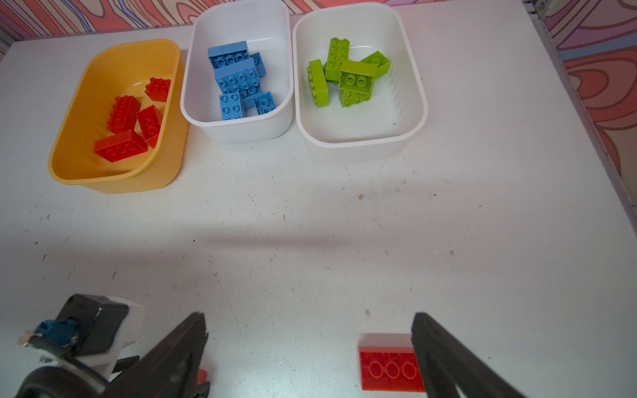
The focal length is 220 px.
As a shutter curtain closes across the frame starting from the right, which is hidden last, the blue bricks seen at [237, 79] or the lime green bricks seen at [347, 75]?
Answer: the blue bricks
Wedging a spacer between the blue bricks seen at [237, 79] and the lime green bricks seen at [347, 75], should it be placed just left or right of the blue bricks seen at [237, 79] in the image?
Answer: right
